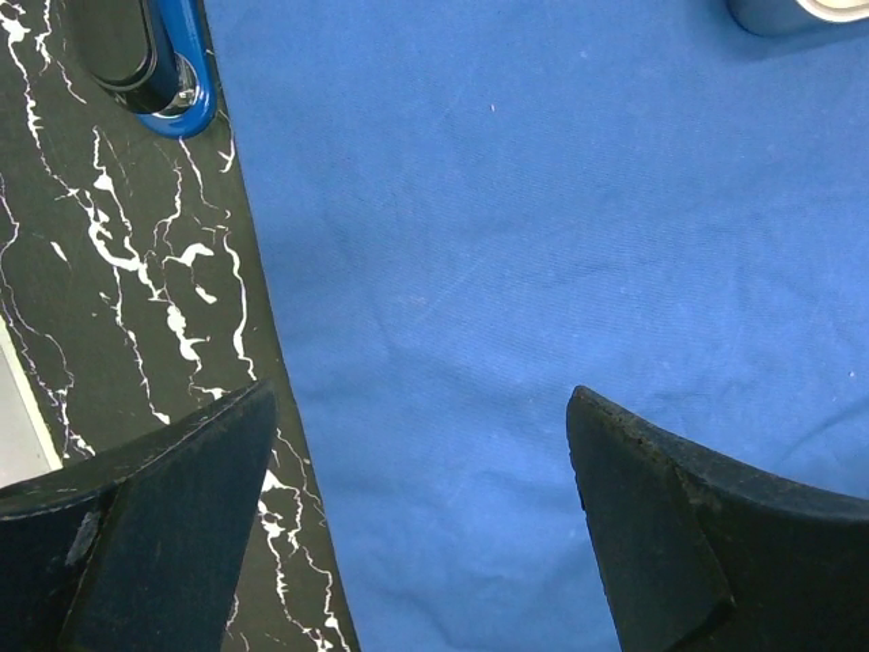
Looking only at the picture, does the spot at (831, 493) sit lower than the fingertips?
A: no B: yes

B

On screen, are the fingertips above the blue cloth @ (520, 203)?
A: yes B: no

B

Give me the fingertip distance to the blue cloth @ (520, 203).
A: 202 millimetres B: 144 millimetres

B

